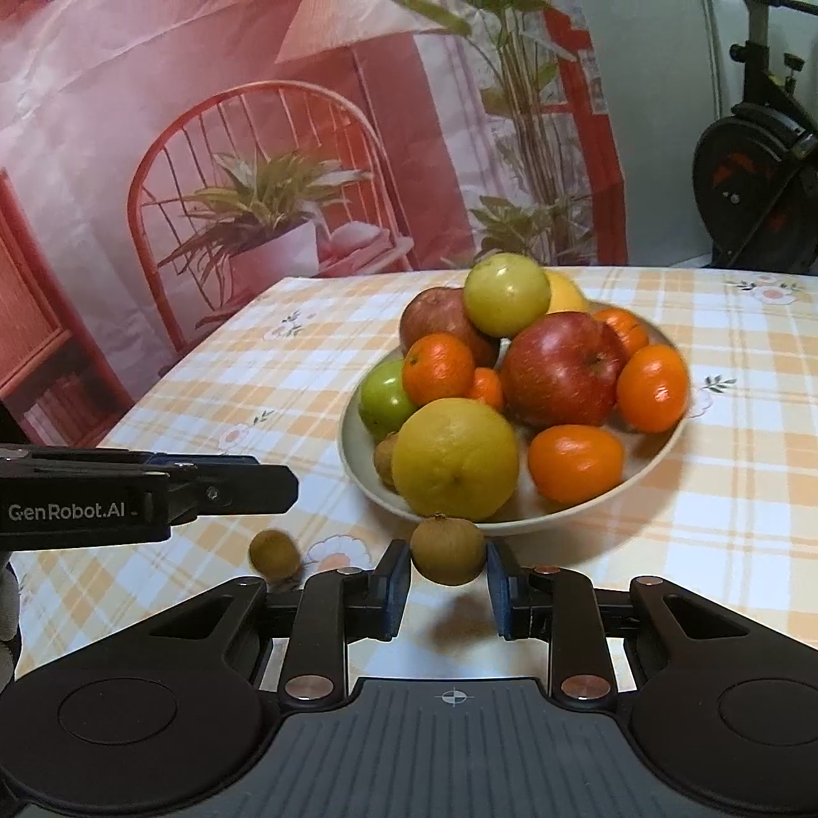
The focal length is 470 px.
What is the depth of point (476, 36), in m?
0.574
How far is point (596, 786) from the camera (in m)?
0.039
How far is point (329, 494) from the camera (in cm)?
26.4
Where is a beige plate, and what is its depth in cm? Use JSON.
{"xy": [356, 438], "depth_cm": 26.3}
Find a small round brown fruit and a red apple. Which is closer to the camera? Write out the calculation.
Small round brown fruit: pixel (447, 546), depth ≈ 13.2 cm
Red apple: pixel (559, 373), depth ≈ 20.6 cm
Comparison: 13.2 < 20.6
Answer: small round brown fruit
